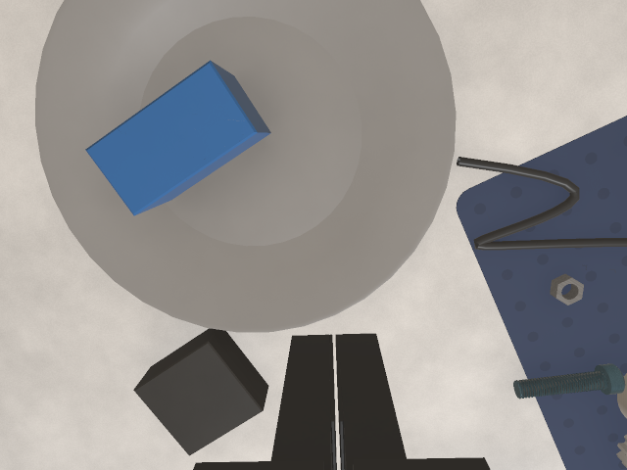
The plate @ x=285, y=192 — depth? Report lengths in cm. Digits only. 27.8
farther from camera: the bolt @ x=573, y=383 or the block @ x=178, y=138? bolt
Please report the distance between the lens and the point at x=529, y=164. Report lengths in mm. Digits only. 274
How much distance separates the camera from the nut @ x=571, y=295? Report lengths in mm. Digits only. 286
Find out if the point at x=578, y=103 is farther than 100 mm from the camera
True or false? True
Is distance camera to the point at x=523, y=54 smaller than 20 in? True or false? True
